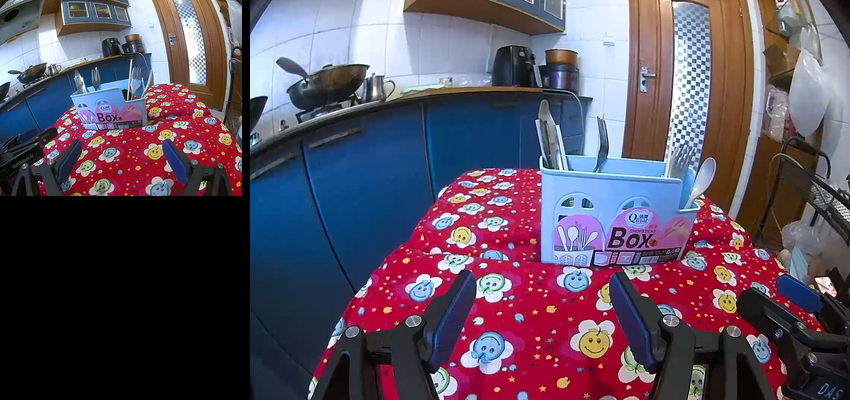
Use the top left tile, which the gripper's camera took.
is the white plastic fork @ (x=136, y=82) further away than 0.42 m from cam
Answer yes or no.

no

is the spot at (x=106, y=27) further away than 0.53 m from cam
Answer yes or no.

yes

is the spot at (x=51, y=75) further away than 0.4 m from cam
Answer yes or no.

yes

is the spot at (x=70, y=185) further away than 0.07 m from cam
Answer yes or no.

yes

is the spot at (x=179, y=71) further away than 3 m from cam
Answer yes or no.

no

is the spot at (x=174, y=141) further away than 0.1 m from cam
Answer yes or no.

yes

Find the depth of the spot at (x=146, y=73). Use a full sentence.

From where the picture was taken, the spot at (x=146, y=73) is about 1.500 m away.

